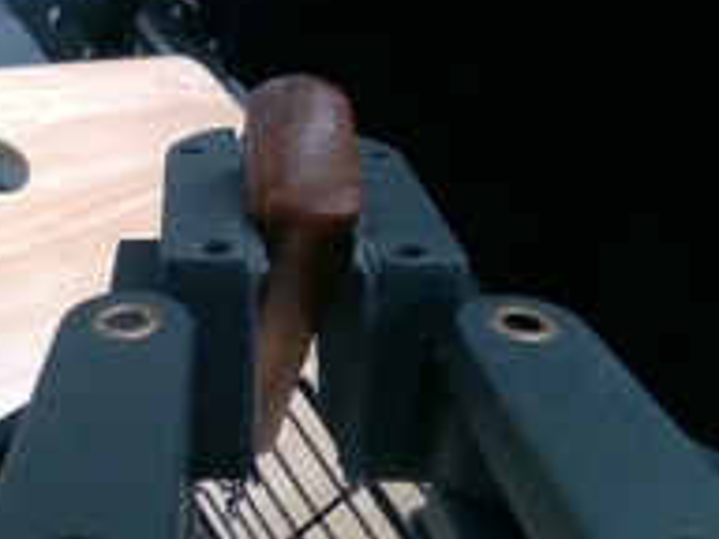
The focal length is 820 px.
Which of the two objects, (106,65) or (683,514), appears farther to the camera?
(106,65)

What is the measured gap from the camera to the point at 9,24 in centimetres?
162.3

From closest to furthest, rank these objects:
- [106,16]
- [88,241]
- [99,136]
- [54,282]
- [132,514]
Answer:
1. [132,514]
2. [54,282]
3. [88,241]
4. [99,136]
5. [106,16]

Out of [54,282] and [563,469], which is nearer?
[563,469]

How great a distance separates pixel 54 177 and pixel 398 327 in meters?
0.47

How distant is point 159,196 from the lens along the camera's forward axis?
0.55 m

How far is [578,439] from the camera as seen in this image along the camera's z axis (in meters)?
0.07

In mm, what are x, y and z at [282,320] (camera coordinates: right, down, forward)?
(-10, 6, 100)

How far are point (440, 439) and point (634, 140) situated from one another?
3.781 ft

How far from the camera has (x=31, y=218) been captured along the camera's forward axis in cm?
46.9

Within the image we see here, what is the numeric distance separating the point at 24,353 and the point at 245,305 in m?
0.36

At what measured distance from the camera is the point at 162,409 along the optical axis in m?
0.06

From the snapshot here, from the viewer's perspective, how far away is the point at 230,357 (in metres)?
0.08

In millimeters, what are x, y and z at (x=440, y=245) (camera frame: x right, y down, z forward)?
(8, -3, 88)

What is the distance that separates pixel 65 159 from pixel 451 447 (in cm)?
48.8

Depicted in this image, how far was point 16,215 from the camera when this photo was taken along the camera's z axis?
463mm

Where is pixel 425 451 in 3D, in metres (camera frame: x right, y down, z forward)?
(0.007, 0.020, 0.093)

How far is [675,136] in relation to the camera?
114.1cm

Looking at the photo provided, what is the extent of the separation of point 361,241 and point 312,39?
142.2 cm

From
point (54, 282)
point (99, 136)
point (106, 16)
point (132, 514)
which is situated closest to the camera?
point (132, 514)

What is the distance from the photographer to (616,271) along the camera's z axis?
1.24 metres

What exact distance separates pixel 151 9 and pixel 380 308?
1883 millimetres

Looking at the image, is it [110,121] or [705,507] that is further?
[110,121]
